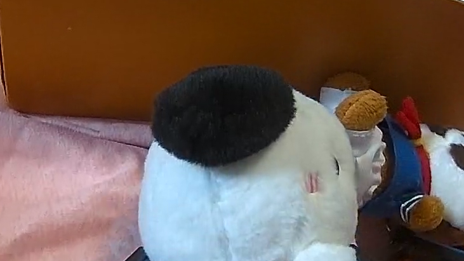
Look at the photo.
Guess how far the black ear at (219, 116) is from the lens.

approximately 4.3 in

Estimate the actual length of the black ear at (219, 116).

approximately 1.5 in

What's the black ear at (219, 116)'s width?

approximately 0.9 in

